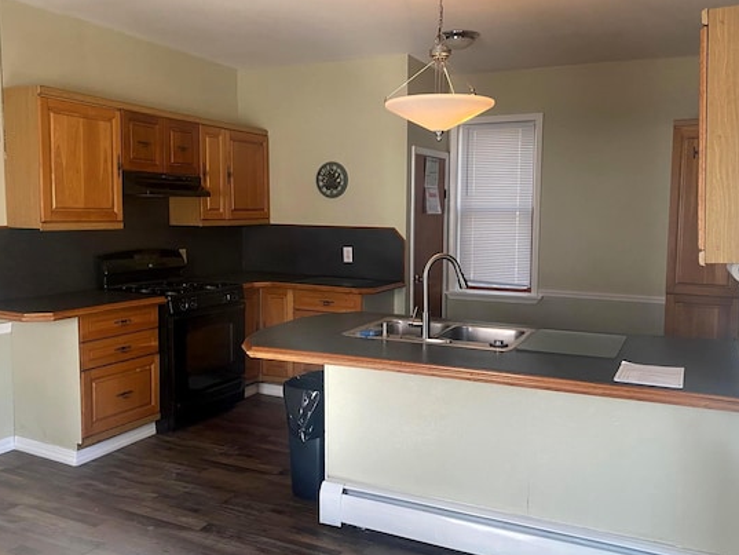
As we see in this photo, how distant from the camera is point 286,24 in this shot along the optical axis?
4084 millimetres

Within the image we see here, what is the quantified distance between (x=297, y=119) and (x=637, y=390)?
390cm

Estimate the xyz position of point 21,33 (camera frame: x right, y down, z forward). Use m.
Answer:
(-2.02, -1.41, 3.83)

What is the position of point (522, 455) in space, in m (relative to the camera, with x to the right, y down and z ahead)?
(0.61, 0.70, 2.56)

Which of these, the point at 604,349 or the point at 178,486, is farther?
the point at 178,486

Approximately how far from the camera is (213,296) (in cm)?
445

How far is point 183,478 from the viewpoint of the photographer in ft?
11.6

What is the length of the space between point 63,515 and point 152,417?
1.06m

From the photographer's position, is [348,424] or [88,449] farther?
[88,449]

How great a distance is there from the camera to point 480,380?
2351 millimetres

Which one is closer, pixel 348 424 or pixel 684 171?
pixel 348 424

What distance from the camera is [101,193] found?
13.1 feet

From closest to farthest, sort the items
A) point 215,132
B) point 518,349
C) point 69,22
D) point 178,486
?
point 518,349 → point 178,486 → point 69,22 → point 215,132

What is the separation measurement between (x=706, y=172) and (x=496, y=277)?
3.56 meters

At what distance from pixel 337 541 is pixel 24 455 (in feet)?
6.99

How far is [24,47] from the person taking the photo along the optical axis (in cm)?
384

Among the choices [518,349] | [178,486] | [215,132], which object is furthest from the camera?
[215,132]

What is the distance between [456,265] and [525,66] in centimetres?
299

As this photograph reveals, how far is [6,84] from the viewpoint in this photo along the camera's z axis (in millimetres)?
3753

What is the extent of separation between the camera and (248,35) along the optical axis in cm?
437

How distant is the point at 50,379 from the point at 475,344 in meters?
2.51

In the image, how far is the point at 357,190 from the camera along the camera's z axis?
5.13 meters

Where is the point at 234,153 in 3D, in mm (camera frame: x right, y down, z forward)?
(-1047, -964, 5087)
